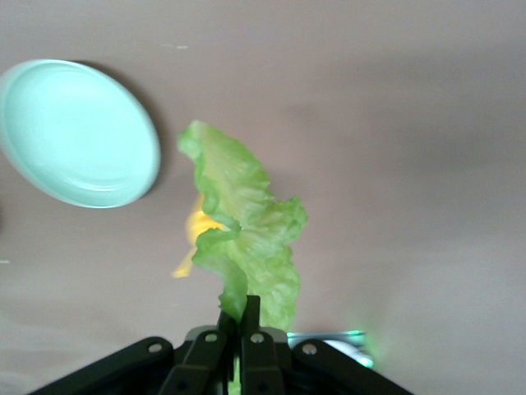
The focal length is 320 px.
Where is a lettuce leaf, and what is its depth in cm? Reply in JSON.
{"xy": [249, 253], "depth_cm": 17.9}
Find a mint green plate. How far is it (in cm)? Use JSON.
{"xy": [77, 135], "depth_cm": 42.2}
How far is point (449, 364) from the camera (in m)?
0.665
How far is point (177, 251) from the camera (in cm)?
53.0
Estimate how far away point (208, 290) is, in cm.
57.8
